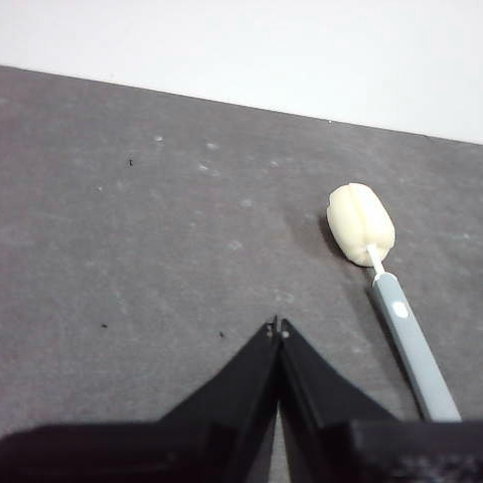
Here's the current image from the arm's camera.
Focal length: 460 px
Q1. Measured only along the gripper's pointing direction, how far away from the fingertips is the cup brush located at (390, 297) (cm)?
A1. 18.9

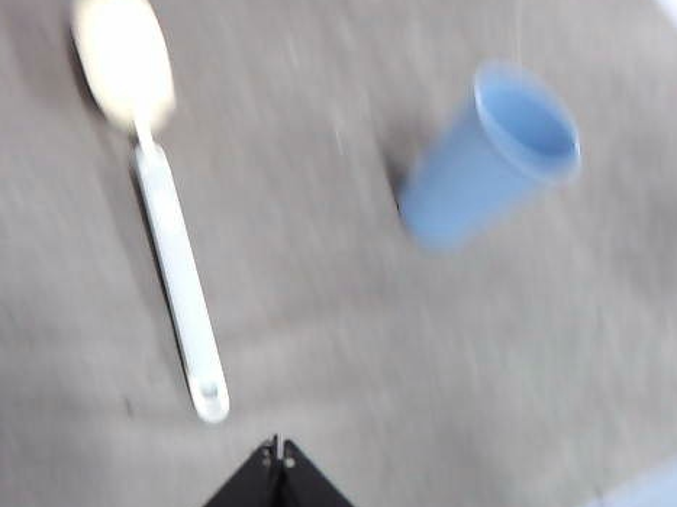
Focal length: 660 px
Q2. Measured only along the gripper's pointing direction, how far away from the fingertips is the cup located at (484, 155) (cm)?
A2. 29.3

